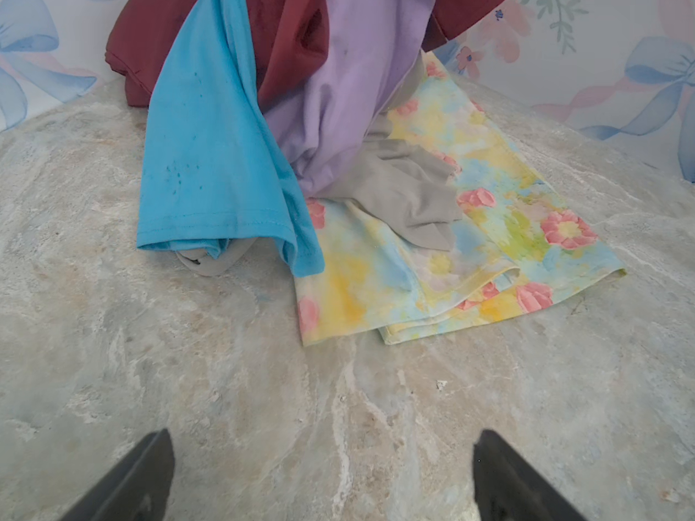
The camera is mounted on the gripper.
1. For the grey cloth at <394, 181> to end up at the turquoise cloth at <218, 185>, does it shift right or left?
left
2. Does forward motion of 20 centimetres put the gripper's fingertips on the far side of the point level with the grey cloth at <394, 181>?
no
